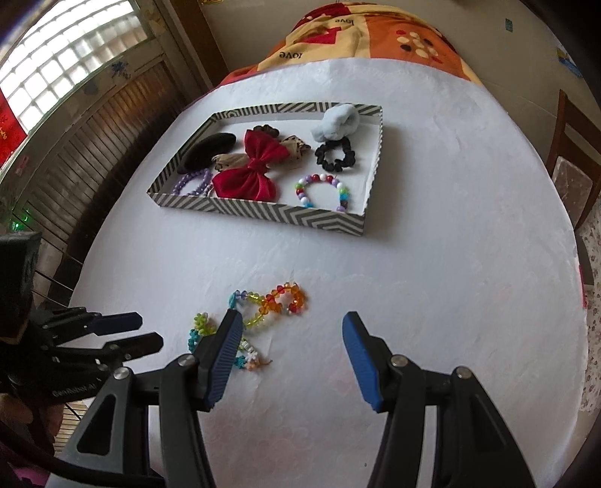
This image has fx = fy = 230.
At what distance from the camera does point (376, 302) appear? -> Maybe 19.4 centimeters.
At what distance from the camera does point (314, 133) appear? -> Maybe 28.7 centimeters.
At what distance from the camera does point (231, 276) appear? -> Maybe 24.1 centimeters.
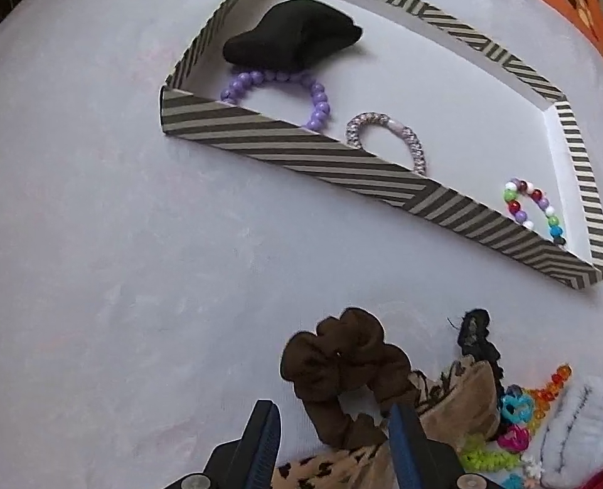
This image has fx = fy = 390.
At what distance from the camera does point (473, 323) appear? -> Maybe 19.0 centimeters.
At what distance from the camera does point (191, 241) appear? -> Maybe 18.2 centimeters.
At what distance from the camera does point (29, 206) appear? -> Maybe 16.4 centimeters.
